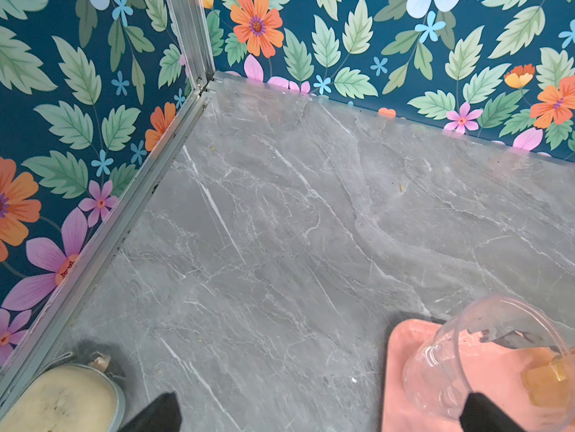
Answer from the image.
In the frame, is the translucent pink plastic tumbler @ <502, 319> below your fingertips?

no

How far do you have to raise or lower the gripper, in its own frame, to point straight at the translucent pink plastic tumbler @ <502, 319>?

down 0.068 m

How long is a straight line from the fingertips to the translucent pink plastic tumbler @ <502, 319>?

approximately 0.195 m

